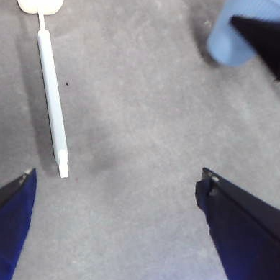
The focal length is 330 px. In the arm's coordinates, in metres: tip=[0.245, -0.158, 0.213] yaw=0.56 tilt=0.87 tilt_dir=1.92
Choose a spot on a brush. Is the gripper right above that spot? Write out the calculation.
Brush: pixel (50, 95)
Spot straight below the gripper: (67, 241)
Offset right in the image ~ -0.031 m
Offset up in the image ~ 0.139 m
Image right, in the arm's axes = (cos(yaw), sin(yaw)) = (cos(0.56), sin(0.56)) = (0.847, 0.531)
Image up, in the arm's axes = (-sin(yaw), cos(yaw)) = (-0.531, 0.847)
Move = offset right * image right + offset up * image up = -0.031 * (0.847, 0.531) + 0.139 * (-0.531, 0.847) = (-0.100, 0.101) m
New position = tip + move = (0.245, -0.158) + (-0.100, 0.101) = (0.145, -0.057) m
Distance to move = sqrt((-0.100)**2 + 0.101**2) = 0.142 m
Lined up (within 0.02 m)? 0.142 >= 0.02, so no
